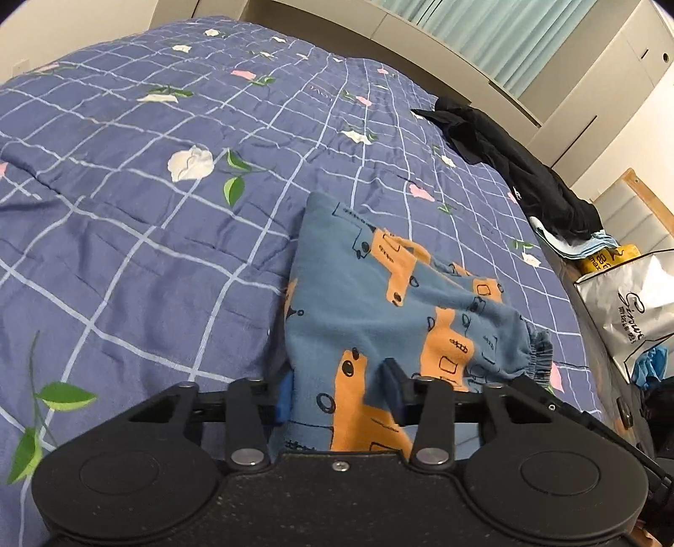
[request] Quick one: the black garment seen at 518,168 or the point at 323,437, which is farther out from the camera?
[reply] black garment seen at 518,168
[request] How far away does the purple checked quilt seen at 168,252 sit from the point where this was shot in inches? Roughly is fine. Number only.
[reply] 7
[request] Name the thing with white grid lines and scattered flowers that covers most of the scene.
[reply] A bed cover or quilt
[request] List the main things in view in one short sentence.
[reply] A folded blue garment with orange animal shapes, a checked floral bed cover, a black garment, a printed bag and a black gripper are in view.
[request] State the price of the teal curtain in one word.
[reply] Unknown
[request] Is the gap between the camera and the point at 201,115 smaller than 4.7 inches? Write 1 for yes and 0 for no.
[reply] 0
